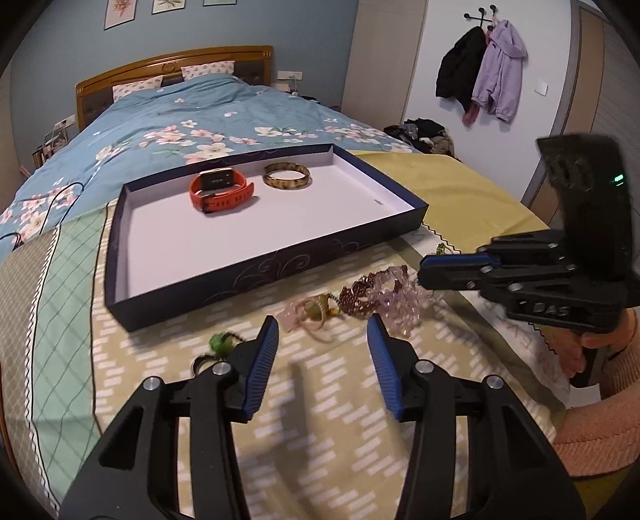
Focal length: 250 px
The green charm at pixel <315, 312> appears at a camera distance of 163 millimeters.
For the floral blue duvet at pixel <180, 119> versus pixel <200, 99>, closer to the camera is the floral blue duvet at pixel <180, 119>.
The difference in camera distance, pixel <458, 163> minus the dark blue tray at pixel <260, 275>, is 325 millimeters.
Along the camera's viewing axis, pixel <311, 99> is 2123 millimeters out.
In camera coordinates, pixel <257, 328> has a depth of 154 millimeters.
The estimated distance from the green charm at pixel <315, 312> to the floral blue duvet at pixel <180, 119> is 962 millimeters.
